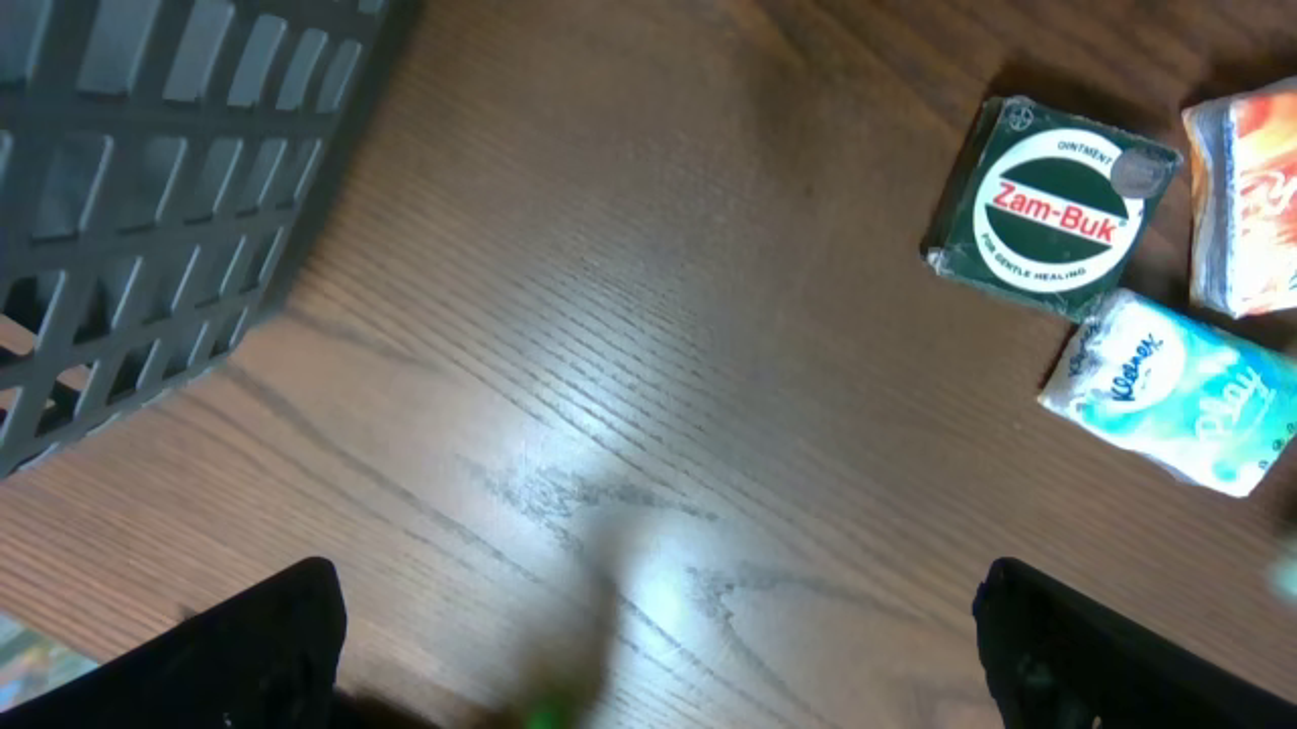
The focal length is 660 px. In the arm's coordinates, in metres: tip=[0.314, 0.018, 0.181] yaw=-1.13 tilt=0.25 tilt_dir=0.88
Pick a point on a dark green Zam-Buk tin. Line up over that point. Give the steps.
Dark green Zam-Buk tin: at (1060, 181)
Where the gripper would land: (699, 341)
Gap right in the image ≈ 0.124 m
Gap up in the image ≈ 0.066 m
Image right, in the arm's axes = (cos(yaw), sin(yaw)) = (cos(-1.13), sin(-1.13)) = (0.427, -0.904)
Image up, in the arm's axes = (-sin(yaw), cos(yaw)) = (0.904, 0.427)
Move = gap right × image right + gap up × image up = 0.124 × (0.427, -0.904) + 0.066 × (0.904, 0.427) = (0.113, -0.084) m
Target = tip + move = (0.314, 0.018) + (0.113, -0.084) = (0.427, -0.066) m
Distance to move = √(0.113² + (-0.084)²) = 0.141 m
Lined up before moving (within 0.02 m)? 0.141 ≥ 0.02, so no
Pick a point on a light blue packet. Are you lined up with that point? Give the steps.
Light blue packet: at (1172, 387)
Where the gripper would land: (699, 341)
Gap right in the image ≈ 0.171 m
Gap up in the image ≈ -0.004 m
Image right, in the arm's axes = (cos(yaw), sin(yaw)) = (cos(-1.13), sin(-1.13)) = (0.427, -0.904)
Image up, in the arm's axes = (-sin(yaw), cos(yaw)) = (0.904, 0.427)
Move = gap right × image right + gap up × image up = 0.171 × (0.427, -0.904) + (-0.004) × (0.904, 0.427) = (0.069, -0.156) m
Target = tip + move = (0.314, 0.018) + (0.069, -0.156) = (0.383, -0.138) m
Distance to move = √(0.069² + (-0.156)²) = 0.171 m
Lined up (within 0.02 m)? 0.171 ≥ 0.02, so no
